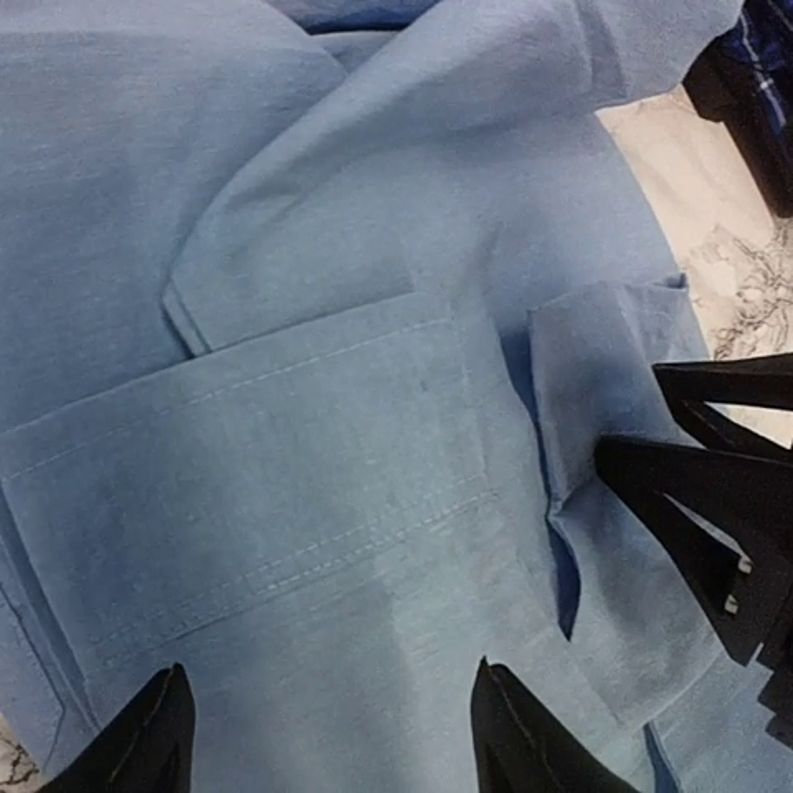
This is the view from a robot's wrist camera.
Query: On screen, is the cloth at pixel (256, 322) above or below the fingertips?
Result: Above.
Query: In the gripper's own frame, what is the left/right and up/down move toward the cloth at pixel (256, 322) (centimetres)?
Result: 1.7cm left; 5.4cm up.
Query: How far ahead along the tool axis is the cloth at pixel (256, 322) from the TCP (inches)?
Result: ~2.1in.
